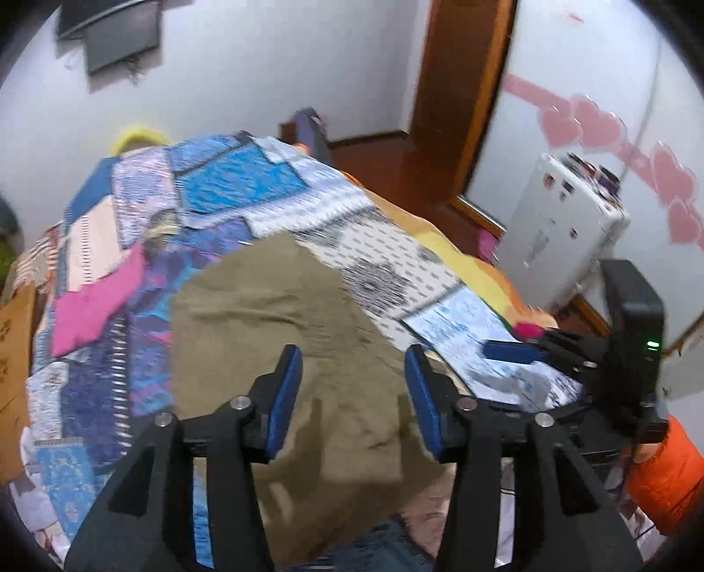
The wooden door at <462, 88> is at a depth of 1497mm.
Point <421, 315> has a depth from the camera of 315mm.
A string stretched from the wooden door at <462, 88> to the pants at <282, 308> would measure 2111mm.
Seen from the camera, of the pants at <282, 308> and the white cabinet at <568, 229> the further one is the white cabinet.
The distance between the lens and point <402, 133> is 2172mm.
Of point <366, 452> and point <289, 505>, the one nearer the lens is point <289, 505>.
Between point <334, 92> and point <413, 316>, the lens is nearest to point <413, 316>.
